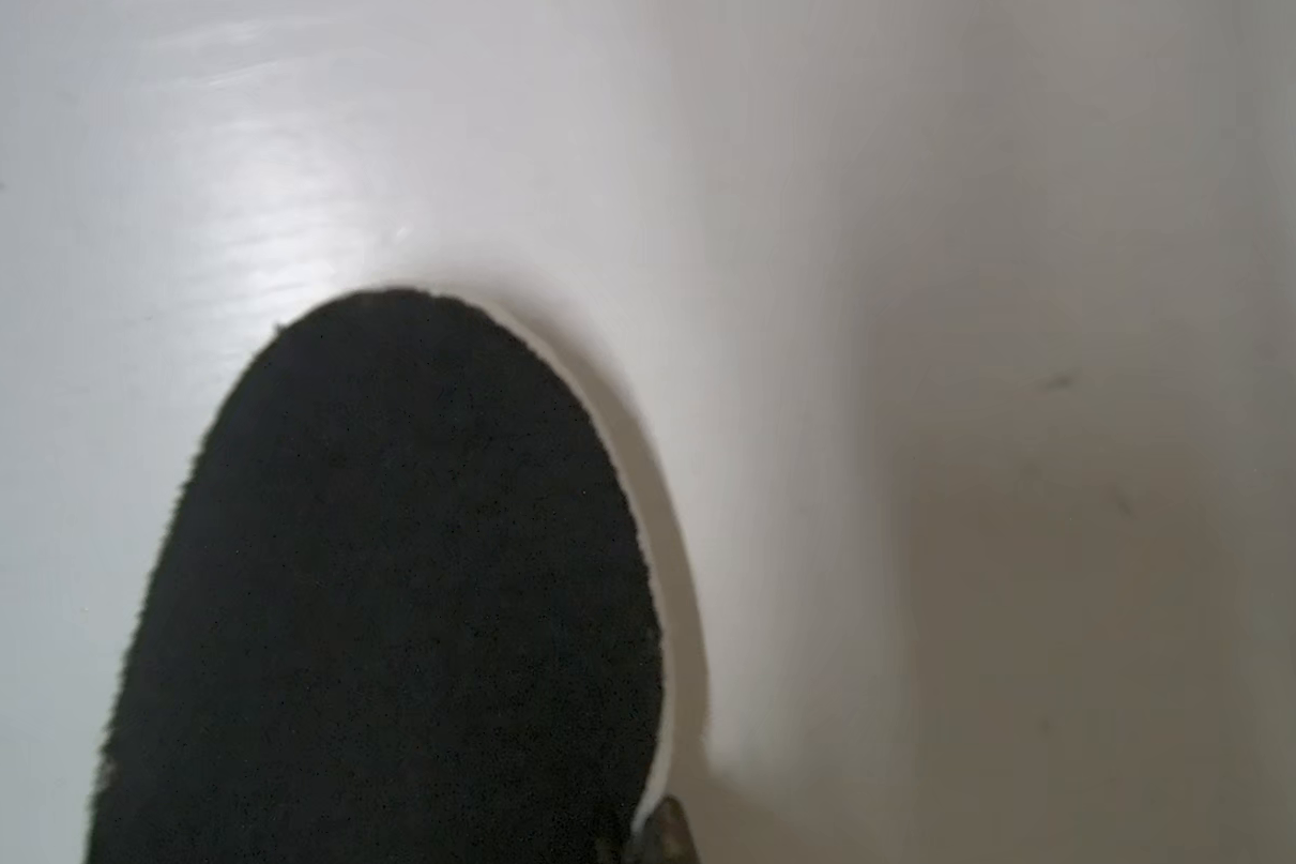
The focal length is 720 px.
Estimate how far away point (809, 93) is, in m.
0.095
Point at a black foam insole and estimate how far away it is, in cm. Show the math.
Position in the image: (384, 725)
Endpoints: (125, 669), (647, 774)
Apparent size = √((647 - 125)² + (774 - 669)²) = 532 px
True size ≈ 6.8 cm
Depth = focal length × true size / apparent size = 720 × 6.8 / 532 = 9.2 cm
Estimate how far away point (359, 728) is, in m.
0.091
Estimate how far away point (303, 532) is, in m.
0.091
